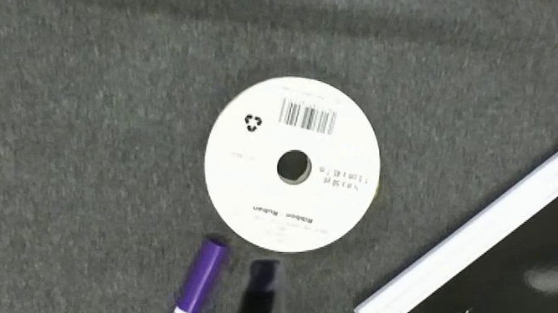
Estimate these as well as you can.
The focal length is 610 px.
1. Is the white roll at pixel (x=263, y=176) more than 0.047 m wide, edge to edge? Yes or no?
yes
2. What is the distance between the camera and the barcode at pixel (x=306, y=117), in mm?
approximately 346 mm
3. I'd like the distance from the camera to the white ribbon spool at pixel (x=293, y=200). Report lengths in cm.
approximately 35.8 cm
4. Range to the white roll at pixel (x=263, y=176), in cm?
approximately 35.1 cm
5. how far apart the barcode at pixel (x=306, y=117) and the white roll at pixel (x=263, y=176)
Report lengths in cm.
approximately 4.2 cm
